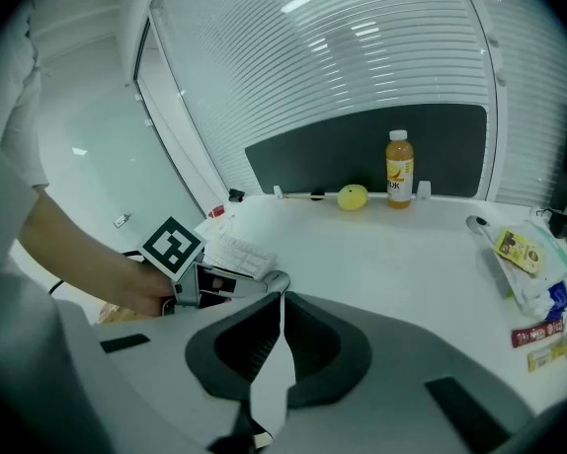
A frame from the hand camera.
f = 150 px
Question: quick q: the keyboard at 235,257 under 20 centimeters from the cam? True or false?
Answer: False.

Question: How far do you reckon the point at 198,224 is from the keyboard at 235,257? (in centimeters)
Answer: Around 159.6 centimeters.

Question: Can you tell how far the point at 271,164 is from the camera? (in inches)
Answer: Maybe 22.4 inches.

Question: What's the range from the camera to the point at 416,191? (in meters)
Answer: I'd say 0.330 meters.

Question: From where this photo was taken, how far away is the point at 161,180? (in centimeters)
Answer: About 131.4 centimeters from the camera.

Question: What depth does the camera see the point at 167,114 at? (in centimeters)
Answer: That's 130.0 centimeters.

